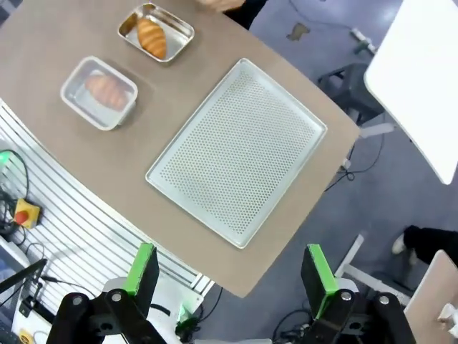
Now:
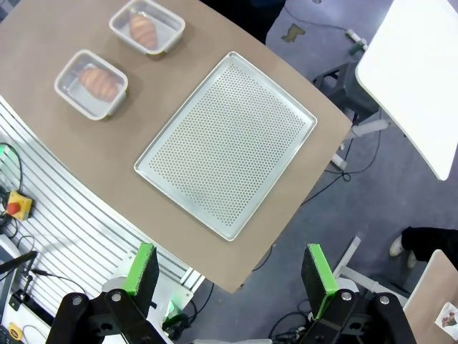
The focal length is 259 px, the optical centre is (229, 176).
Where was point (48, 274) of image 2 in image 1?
[58, 280]
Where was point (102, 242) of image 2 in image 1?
[112, 249]
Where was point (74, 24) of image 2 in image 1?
[79, 28]
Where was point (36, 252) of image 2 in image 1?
[45, 260]
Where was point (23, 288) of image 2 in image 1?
[33, 295]
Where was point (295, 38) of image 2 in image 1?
[300, 37]
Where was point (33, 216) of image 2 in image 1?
[42, 224]
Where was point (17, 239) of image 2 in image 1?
[25, 246]
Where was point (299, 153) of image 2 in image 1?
[309, 161]
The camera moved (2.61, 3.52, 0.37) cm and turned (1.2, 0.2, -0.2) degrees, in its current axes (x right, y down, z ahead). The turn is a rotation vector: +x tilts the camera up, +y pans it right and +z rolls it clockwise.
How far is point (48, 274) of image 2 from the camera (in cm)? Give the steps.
Same point in image 1: (58, 280)
Lens distortion: too large to triangulate
Depth by eye ≈ 67.8 cm
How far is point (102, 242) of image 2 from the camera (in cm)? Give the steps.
Same point in image 1: (112, 249)
Lens distortion: too large to triangulate
Depth by eye ≈ 71.8 cm
